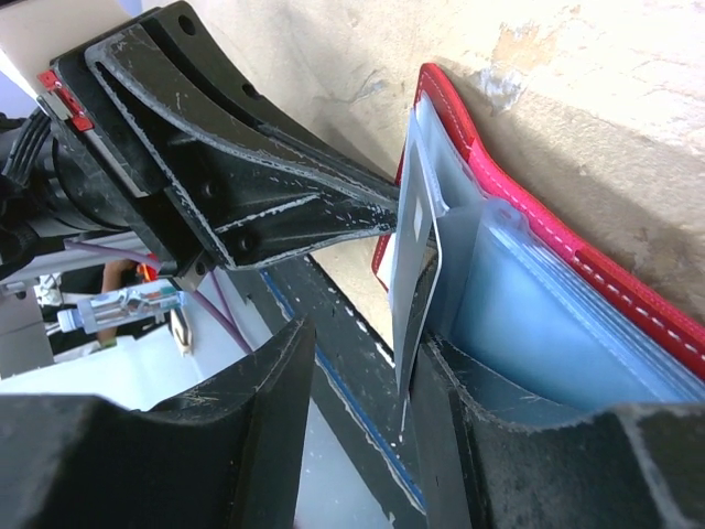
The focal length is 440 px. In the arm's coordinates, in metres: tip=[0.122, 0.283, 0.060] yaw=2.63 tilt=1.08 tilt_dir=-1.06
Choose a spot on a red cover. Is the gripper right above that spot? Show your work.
Red cover: at (674, 331)
Where the gripper would land: (459, 292)
Gap right in the picture: about 0.080 m
Gap up in the picture: about 0.028 m (measured in the arm's xy plane; from this camera angle, the point appears below the landing spot)
Picture right, in the arm's axes = (cos(yaw), sin(yaw)) = (cos(2.63), sin(2.63)) = (-0.872, 0.490)
Picture up, in the arm's axes = (-sin(yaw), cos(yaw)) = (-0.490, -0.872)
Move = gap right * picture right + gap up * picture up = 0.080 * (-0.872, 0.490) + 0.028 * (-0.490, -0.872) = (-0.083, 0.015) m
Goal = tip + move = (0.122, 0.283) + (-0.083, 0.015) = (0.039, 0.298) m
Length of the move = sqrt((-0.083)^2 + 0.015^2) = 0.084 m
Lined up (within 0.02 m)? 0.084 >= 0.02, so no
